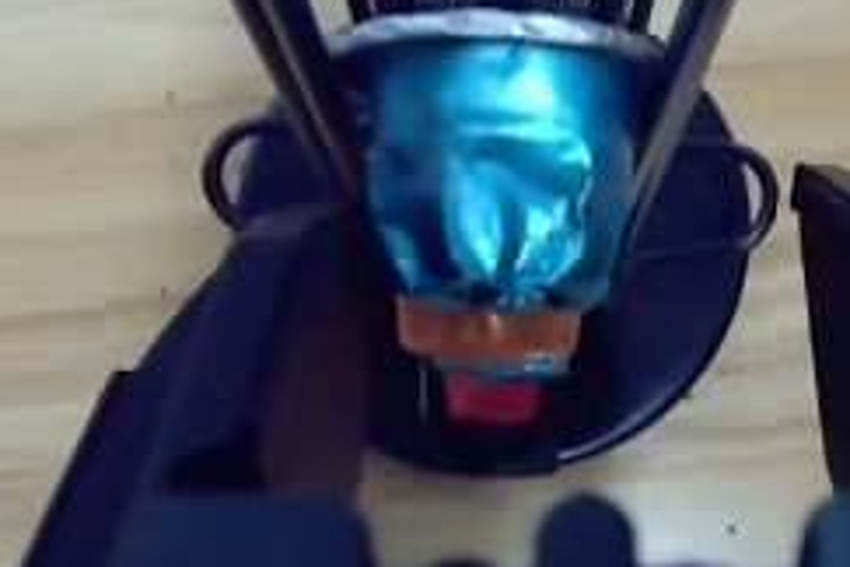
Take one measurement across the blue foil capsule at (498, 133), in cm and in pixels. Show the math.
True span ≈ 3.0 cm
Endpoints: (498, 8), (498, 313)
Span in pixels = 313 − 8 = 305 px
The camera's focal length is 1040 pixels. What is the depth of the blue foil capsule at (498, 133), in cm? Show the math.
Distance from the camera = focal length × true span ÷ span in pixels = 1040 × 3.0 ÷ 305 = 10.2 cm
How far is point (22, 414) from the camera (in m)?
0.212
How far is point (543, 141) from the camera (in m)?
0.100
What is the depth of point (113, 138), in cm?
22.8
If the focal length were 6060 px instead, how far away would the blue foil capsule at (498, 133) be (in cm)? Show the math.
Distance from the camera = focal length × true span ÷ span in pixels = 6060 × 3.0 ÷ 305 = 59.6 cm
